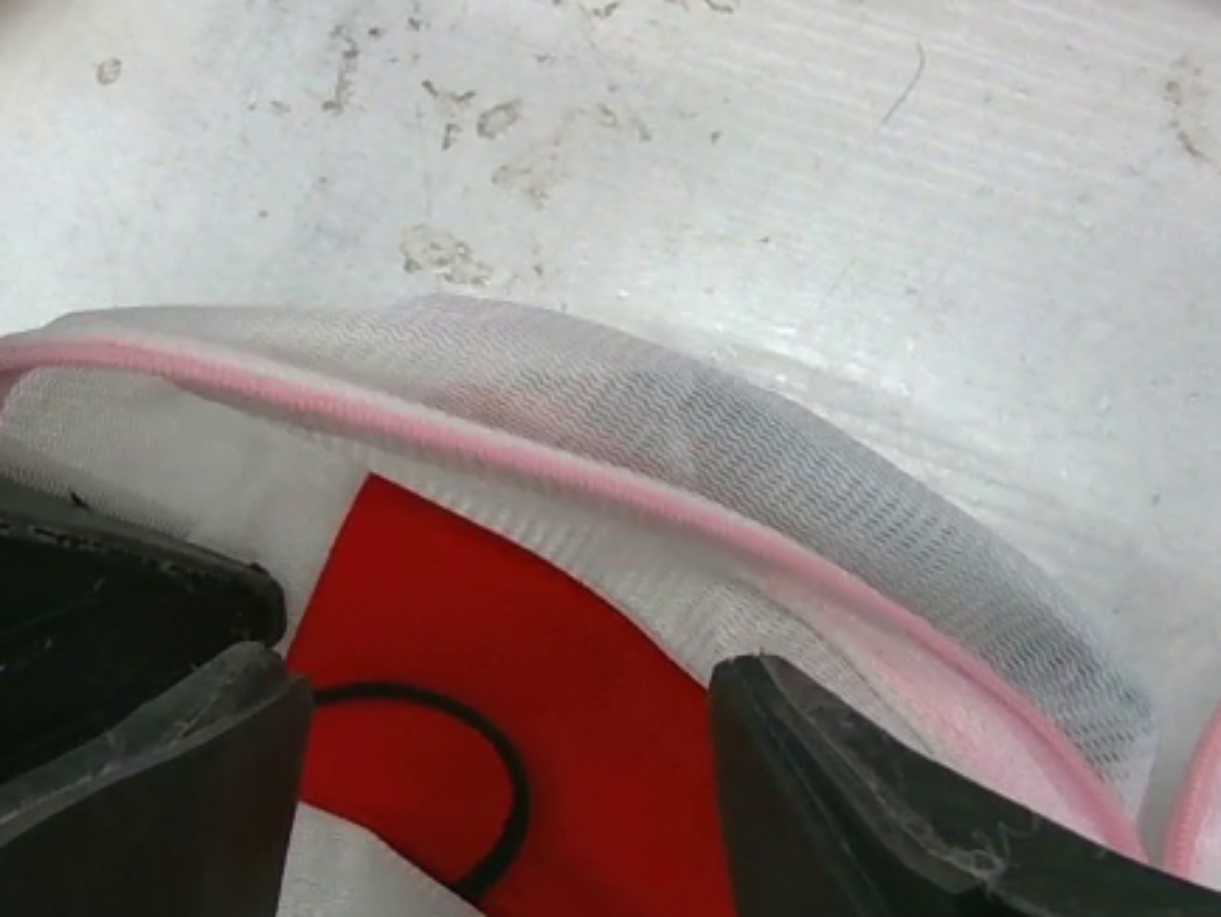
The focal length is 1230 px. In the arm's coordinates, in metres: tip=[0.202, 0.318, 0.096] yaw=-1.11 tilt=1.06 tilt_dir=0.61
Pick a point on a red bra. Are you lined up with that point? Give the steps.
Red bra: at (580, 668)
Spot straight below the gripper: (597, 688)
Gap right in the image: about -0.003 m
Gap up in the image: about 0.004 m
Image right, in the arm's axes = (cos(yaw), sin(yaw)) = (cos(-1.11), sin(-1.11)) = (0.445, -0.896)
Image up, in the arm's axes = (-sin(yaw), cos(yaw)) = (0.896, 0.445)
Move = gap right * image right + gap up * image up = -0.003 * (0.445, -0.896) + 0.004 * (0.896, 0.445) = (0.002, 0.004) m
Goal = tip + move = (0.202, 0.318) + (0.002, 0.004) = (0.204, 0.322) m
Distance to move = sqrt(0.002^2 + 0.004^2) = 0.004 m
Lined up (within 0.02 m)? 0.004 < 0.02, so yes
